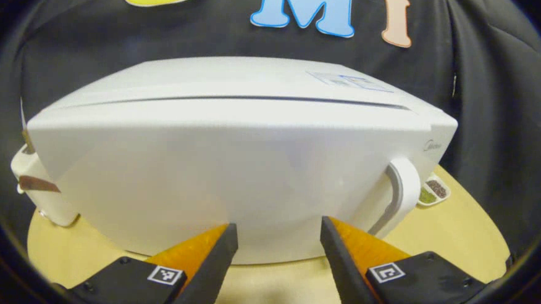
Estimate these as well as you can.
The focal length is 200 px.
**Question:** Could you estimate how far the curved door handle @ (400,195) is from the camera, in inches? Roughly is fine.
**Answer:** 5in.

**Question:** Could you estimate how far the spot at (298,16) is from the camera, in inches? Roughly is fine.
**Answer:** 19in.

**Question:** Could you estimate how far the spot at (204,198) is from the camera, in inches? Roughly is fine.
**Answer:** 5in.

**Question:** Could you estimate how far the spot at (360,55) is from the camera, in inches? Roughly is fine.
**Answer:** 23in.

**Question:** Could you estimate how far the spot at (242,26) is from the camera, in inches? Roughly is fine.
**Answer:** 19in.

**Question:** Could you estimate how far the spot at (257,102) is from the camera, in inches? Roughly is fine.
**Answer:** 5in.

